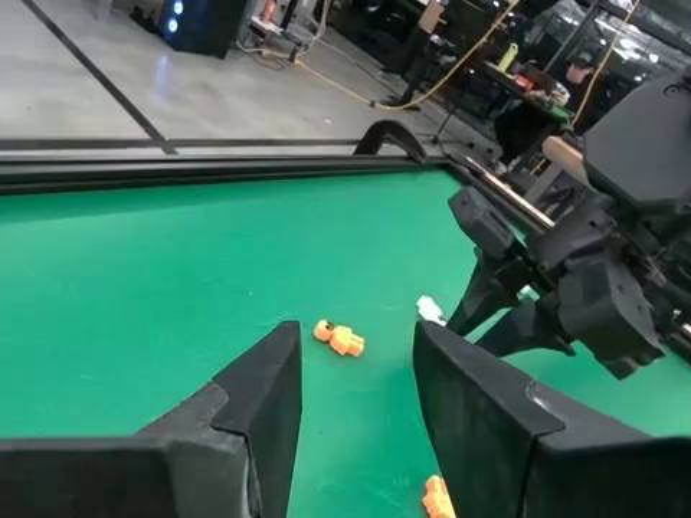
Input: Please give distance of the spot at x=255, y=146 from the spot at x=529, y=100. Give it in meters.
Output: They're about 1.805 meters apart.
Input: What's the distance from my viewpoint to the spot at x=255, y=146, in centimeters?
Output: The camera is 229.1 centimeters from the spot at x=255, y=146.
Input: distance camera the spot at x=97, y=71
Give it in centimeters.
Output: The depth is 207.7 centimeters.
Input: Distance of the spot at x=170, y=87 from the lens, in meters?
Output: It's roughly 2.335 meters from the lens.
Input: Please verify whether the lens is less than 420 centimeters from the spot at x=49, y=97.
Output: Yes
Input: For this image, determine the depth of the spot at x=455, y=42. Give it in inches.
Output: 140.2 inches, roughly.
